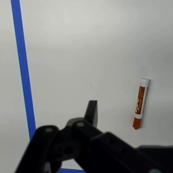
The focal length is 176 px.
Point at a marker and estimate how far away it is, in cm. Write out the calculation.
Pixel: (140, 103)
Edge pixels: (135, 129), (145, 78)
Size in pixels = √((145 - 135)² + (129 - 78)²) = 52 px
Actual size ≈ 12.0 cm
Depth = focal length × actual size / size in pixels = 176 × 12.0 / 52 = 40.6 cm
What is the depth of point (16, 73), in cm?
46.2
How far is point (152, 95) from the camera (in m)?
0.40
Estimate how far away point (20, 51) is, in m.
0.45
